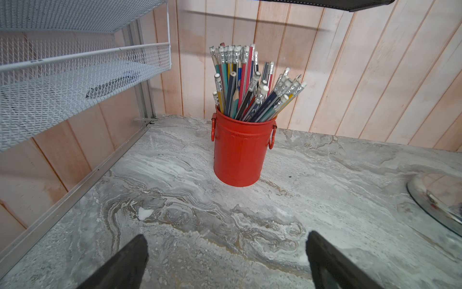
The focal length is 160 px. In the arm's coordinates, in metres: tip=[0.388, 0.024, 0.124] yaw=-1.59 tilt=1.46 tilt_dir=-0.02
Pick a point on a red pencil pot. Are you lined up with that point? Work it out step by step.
Red pencil pot: pixel (237, 150)
Where the gripper would land if it went straight down: below the image
Gap right in the image ≈ 0.021 m
Gap up in the image ≈ 0.149 m
Image right, in the arm's axes = (cos(yaw), sin(yaw)) = (cos(-1.59), sin(-1.59)) = (-0.019, -1.000)
Image up, in the arm's axes = (-sin(yaw), cos(yaw)) = (1.000, -0.019)
Move = gap right · image right + gap up · image up = 0.021 · (-0.019, -1.000) + 0.149 · (1.000, -0.019) = (0.149, -0.024) m
New position = tip + move = (0.388, 0.024) + (0.149, -0.024) = (0.537, 0.000) m
Length of the move = √(0.149² + (-0.024)²) = 0.151 m
Lined up (within 0.02 m)? 0.151 ≥ 0.02, so no
